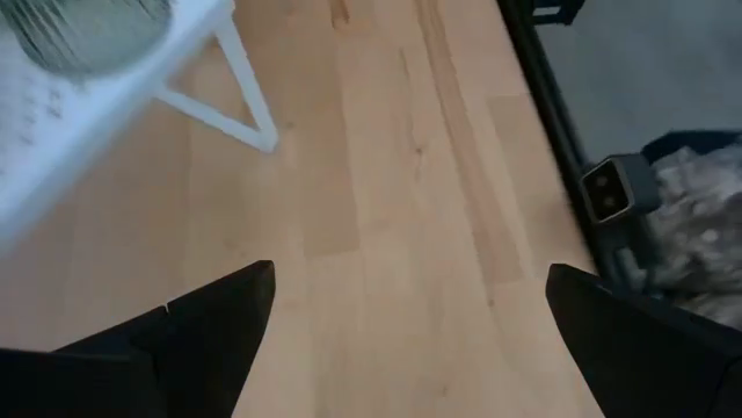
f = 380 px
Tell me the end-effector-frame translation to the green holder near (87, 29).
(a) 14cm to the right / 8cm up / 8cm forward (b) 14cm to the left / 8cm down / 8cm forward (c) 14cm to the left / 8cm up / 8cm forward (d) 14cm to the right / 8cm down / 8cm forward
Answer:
(c) 14cm to the left / 8cm up / 8cm forward
